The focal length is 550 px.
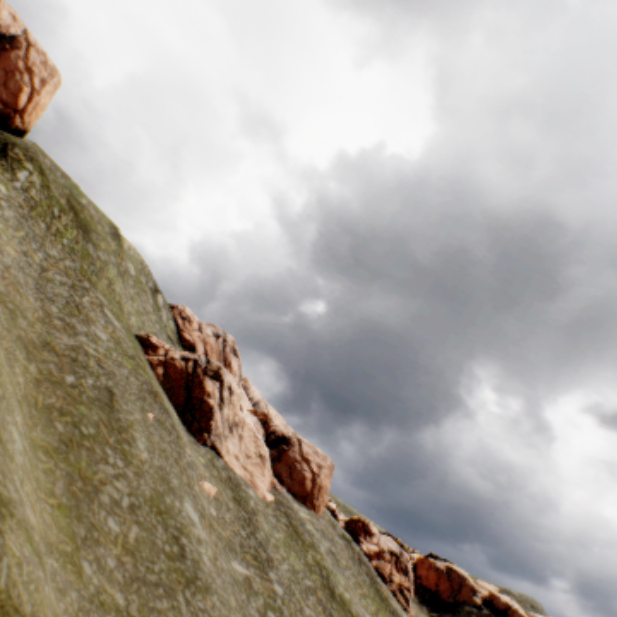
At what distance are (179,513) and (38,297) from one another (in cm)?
1800

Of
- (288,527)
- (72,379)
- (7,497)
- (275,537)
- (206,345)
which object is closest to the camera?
(7,497)

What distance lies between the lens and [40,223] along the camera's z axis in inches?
1818

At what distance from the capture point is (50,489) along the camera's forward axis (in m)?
23.4

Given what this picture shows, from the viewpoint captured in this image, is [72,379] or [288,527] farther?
[288,527]

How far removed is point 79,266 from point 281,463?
88.0ft

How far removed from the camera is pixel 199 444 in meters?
44.6

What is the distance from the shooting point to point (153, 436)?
117ft

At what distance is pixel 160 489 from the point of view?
31054mm

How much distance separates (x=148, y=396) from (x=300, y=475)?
68.2ft

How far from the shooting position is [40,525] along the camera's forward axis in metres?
19.9

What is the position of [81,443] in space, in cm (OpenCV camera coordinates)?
(-1191, 707, 2828)

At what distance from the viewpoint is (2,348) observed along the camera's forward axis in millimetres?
25111

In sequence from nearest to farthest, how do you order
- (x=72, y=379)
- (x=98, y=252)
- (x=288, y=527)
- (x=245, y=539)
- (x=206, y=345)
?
1. (x=72, y=379)
2. (x=245, y=539)
3. (x=288, y=527)
4. (x=98, y=252)
5. (x=206, y=345)

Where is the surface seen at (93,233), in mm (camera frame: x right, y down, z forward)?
(-21910, -7462, 55382)

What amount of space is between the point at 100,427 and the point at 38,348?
6.22 m

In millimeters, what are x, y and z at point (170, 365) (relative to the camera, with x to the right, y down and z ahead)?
(-12190, 5116, 47792)

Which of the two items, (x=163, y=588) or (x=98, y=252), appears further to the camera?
(x=98, y=252)

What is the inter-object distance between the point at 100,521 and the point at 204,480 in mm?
15184

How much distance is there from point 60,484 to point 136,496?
204 inches

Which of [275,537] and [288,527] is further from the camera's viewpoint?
[288,527]

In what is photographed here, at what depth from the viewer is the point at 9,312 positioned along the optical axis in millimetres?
31280

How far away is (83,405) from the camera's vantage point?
31.2 m
